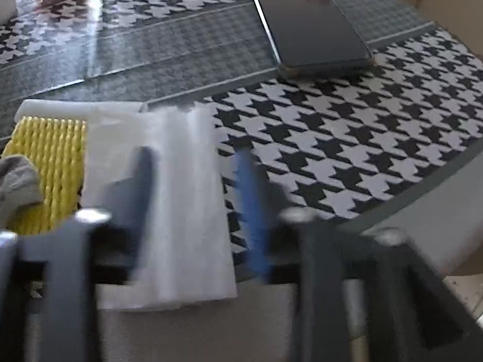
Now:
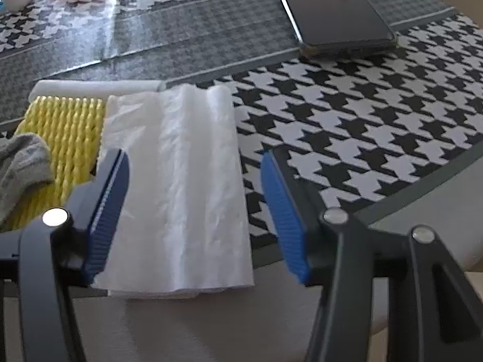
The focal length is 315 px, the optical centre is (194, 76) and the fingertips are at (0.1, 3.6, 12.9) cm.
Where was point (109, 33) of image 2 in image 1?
[92, 50]
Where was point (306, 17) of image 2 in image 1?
[284, 36]
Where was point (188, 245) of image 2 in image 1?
[172, 260]
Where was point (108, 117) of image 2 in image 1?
[92, 139]
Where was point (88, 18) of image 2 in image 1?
[71, 35]
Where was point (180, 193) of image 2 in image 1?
[164, 211]
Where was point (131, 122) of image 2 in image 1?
[114, 144]
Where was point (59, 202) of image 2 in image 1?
[49, 222]
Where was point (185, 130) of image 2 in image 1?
[168, 151]
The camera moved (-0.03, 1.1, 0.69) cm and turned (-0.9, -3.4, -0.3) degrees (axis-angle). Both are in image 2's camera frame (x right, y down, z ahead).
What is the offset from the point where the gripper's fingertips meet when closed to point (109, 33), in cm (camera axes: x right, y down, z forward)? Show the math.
Match in image 1: (92, 50)
Lens distortion: too large to triangulate
Estimated depth ≈ 28.2 cm
Right of the camera ≈ -7.8 cm
Down from the camera ≈ -4.0 cm
From the fingertips = (right, down, depth) - fingertips = (-7.8, -4.0, 28.2) - (0.1, 3.6, 12.9) = (-7.9, -7.6, 15.3) cm
Between the fingers? no
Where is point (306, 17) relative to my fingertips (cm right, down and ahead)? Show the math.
Match in image 1: (284, 36)
Lens distortion: too large to triangulate
Estimated depth ≈ 22.6 cm
Right of the camera ≈ 8.6 cm
Down from the camera ≈ -4.5 cm
From the fingertips = (right, down, depth) - fingertips = (8.6, -4.5, 22.6) - (0.1, 3.6, 12.9) = (8.5, -8.1, 9.7) cm
Between the fingers? no
